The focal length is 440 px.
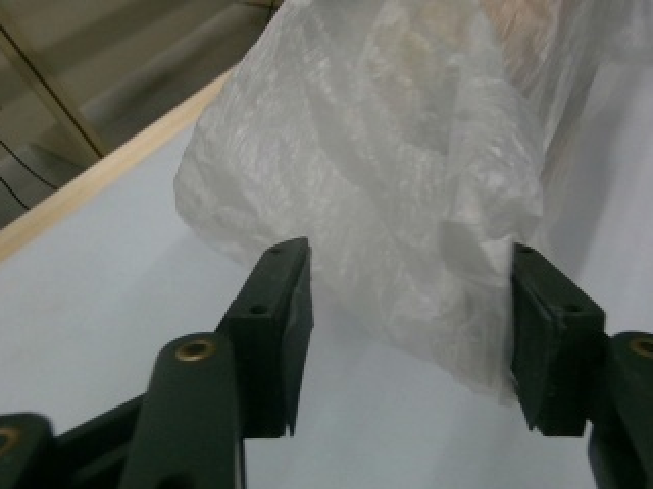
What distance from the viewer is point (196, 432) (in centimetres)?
5.4

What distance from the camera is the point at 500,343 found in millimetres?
91

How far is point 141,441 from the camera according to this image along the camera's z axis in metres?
0.05

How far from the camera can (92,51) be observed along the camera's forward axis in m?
1.40

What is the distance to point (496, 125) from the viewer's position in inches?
4.41

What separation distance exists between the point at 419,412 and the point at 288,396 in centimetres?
16.2

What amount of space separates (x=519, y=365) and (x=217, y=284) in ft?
0.78

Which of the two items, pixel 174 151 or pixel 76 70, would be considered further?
pixel 76 70

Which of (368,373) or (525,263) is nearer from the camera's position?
(525,263)

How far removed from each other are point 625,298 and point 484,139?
185 mm

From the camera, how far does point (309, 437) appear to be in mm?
224

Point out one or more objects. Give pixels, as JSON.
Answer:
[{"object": "bag", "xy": [382, 184]}]

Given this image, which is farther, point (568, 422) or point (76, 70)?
point (76, 70)

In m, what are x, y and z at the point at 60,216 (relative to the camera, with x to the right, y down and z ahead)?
(-0.230, -0.024, 0.398)

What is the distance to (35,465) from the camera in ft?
0.18

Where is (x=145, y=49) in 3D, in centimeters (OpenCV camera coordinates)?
(-60.9, -66.1, 153.6)

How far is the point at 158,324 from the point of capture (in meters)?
0.29

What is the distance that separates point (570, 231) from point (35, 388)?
33.8cm
